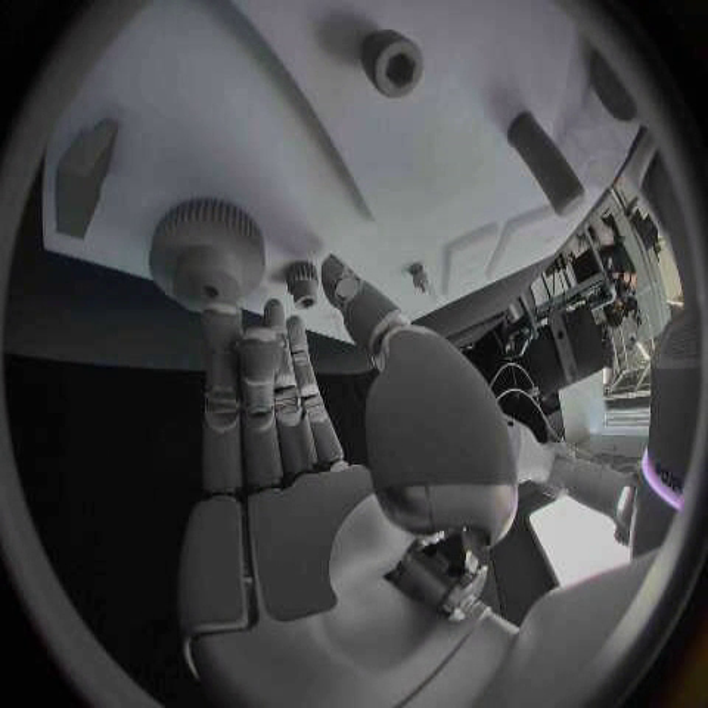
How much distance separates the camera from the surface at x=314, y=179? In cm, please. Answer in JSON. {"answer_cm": 7.5}
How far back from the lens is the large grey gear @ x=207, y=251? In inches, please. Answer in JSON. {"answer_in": 2.7}
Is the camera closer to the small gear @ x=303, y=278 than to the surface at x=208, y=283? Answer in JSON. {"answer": false}
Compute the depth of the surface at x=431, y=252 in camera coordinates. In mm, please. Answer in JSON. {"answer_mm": 154}
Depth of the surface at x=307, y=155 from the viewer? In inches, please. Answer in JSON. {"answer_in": 2.5}
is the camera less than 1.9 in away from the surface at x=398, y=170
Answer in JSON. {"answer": false}
